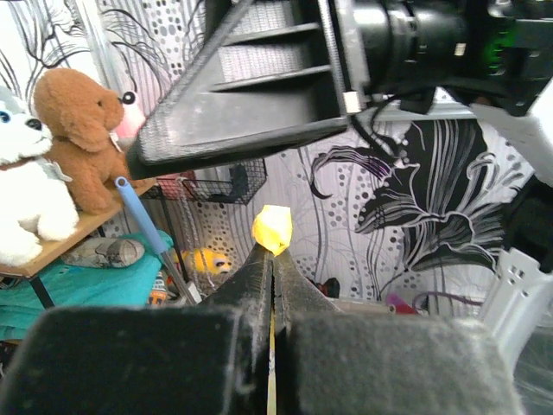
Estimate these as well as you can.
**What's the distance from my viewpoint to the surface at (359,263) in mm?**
841 millimetres.

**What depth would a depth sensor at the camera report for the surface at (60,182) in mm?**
490 millimetres.

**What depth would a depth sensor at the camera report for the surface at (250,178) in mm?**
734 millimetres.

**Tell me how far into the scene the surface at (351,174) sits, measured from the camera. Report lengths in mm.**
731 millimetres.

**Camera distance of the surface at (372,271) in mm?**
838 millimetres.

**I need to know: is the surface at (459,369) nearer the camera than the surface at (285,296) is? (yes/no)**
Yes.

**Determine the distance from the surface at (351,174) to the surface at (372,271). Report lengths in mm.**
264 millimetres.

